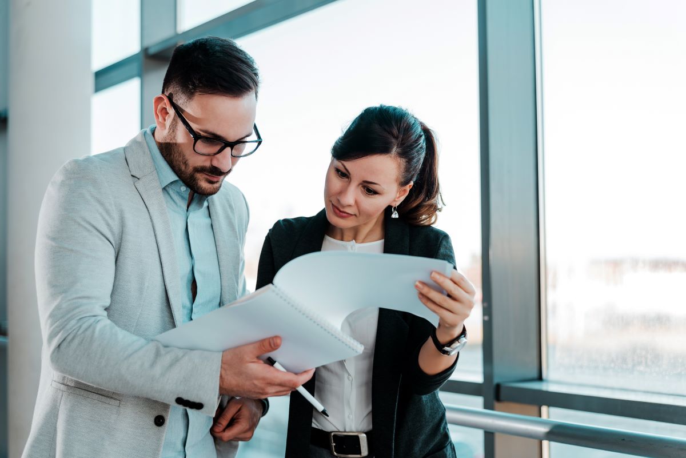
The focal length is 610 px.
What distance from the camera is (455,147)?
8.16 ft

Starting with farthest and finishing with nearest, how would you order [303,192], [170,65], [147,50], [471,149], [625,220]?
[147,50]
[303,192]
[471,149]
[625,220]
[170,65]

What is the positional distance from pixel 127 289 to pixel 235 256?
323mm

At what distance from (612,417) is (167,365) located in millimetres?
1516

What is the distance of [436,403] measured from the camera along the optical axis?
1.51 meters

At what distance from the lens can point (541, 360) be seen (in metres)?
2.29

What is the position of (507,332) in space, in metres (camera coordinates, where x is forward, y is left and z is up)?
(2.21, -0.59, -0.37)

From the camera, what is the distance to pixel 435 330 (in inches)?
52.6

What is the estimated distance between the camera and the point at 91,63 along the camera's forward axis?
3.64 meters

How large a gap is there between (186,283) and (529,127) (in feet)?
4.85

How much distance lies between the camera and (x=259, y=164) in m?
3.38

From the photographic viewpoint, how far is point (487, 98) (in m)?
2.21

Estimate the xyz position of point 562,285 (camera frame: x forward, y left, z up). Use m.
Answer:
(2.23, -0.80, -0.20)

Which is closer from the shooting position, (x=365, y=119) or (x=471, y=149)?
(x=365, y=119)

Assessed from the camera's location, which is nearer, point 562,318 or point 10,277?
point 562,318

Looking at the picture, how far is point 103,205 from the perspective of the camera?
131 cm

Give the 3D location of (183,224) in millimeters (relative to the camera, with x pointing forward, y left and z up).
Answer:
(1491, 386, 11)

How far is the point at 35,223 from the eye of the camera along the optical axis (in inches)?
139

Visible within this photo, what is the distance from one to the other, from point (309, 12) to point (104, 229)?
2.16 metres

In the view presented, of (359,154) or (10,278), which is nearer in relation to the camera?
(359,154)

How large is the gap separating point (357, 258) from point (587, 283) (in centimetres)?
137

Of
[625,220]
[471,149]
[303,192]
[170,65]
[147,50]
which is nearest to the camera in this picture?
[170,65]

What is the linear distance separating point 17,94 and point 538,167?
9.69 ft
